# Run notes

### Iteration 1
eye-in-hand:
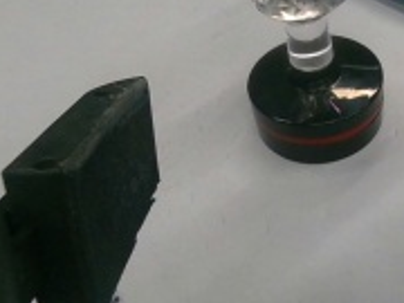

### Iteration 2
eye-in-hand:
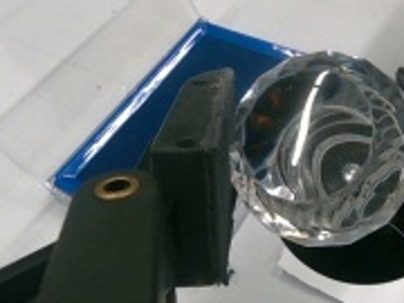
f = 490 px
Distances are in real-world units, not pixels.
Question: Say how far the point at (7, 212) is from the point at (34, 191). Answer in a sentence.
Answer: Measured in 3D, the distance from the point at (7, 212) to the point at (34, 191) is 16 millimeters.

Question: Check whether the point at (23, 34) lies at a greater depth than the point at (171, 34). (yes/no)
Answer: No

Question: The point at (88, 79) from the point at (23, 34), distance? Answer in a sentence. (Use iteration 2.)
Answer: The distance from the point at (88, 79) to the point at (23, 34) is 64 millimeters.

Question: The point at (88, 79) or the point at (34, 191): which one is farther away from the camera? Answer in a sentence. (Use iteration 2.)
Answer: Comparing how far the point at (88, 79) and the point at (34, 191) are from the camera, the farther is the point at (88, 79).

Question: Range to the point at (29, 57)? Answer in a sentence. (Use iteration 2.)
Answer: Measured from the camera, the point at (29, 57) is 269 millimeters away.

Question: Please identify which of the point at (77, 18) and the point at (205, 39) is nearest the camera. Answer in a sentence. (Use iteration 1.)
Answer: Of the two, the point at (77, 18) and the point at (205, 39), the one nearest the camera is the point at (205, 39).

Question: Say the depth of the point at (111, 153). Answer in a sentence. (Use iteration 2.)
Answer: The image puts the point at (111, 153) at a depth of 262 millimeters.

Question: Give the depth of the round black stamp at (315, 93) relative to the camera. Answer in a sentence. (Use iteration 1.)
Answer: The round black stamp at (315, 93) has a depth from the camera of 174 millimeters.

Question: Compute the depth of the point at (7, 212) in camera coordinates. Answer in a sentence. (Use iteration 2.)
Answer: The camera is separated from the point at (7, 212) by 272 millimeters.

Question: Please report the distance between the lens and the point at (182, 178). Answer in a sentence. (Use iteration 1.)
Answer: From where the picture was taken, the point at (182, 178) is about 197 millimeters away.

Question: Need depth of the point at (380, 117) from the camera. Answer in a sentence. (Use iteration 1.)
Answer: In camera coordinates, the point at (380, 117) has a depth of 182 millimeters.

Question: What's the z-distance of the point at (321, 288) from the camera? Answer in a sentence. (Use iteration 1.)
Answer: From the lens, the point at (321, 288) is about 152 millimeters away.

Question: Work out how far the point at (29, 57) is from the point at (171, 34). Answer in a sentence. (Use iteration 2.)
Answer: The point at (29, 57) and the point at (171, 34) are 95 millimeters apart.

